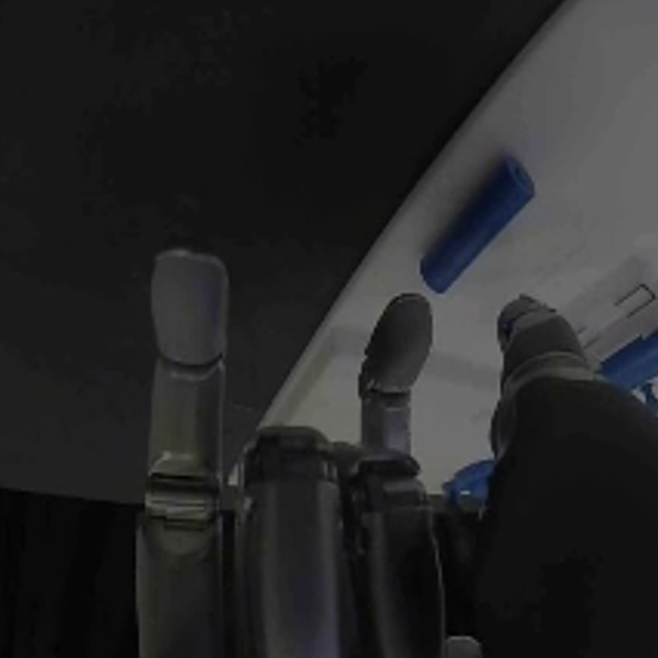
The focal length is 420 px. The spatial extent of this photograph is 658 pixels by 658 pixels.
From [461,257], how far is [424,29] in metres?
0.06

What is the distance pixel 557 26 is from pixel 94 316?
0.21 m

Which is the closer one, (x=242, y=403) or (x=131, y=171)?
(x=131, y=171)

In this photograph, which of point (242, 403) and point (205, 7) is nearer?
point (205, 7)

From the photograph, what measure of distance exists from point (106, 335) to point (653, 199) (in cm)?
25.7

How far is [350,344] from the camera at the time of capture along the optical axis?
0.21 metres

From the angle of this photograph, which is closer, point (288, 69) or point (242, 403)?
point (288, 69)

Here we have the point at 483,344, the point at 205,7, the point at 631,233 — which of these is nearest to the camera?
the point at 205,7

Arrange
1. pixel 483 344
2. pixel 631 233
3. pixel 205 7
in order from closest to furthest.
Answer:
1. pixel 205 7
2. pixel 631 233
3. pixel 483 344

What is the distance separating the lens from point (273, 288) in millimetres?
185

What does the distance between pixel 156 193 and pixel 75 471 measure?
0.27 meters

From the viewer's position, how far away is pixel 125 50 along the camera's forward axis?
0.362ft

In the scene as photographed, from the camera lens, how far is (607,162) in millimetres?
127

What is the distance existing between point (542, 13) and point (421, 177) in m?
0.06

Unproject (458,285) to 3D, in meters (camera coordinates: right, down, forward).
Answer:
(0.057, -0.016, 0.180)

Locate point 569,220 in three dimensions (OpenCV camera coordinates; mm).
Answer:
(95, -38, 149)

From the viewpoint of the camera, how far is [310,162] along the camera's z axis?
0.14 m

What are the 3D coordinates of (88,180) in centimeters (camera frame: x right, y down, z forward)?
(-8.9, -4.4, 14.2)

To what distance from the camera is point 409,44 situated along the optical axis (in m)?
0.11

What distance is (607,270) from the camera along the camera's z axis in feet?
0.55

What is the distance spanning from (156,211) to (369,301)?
0.09m

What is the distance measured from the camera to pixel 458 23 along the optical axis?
104 millimetres

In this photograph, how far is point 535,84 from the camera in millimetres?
110
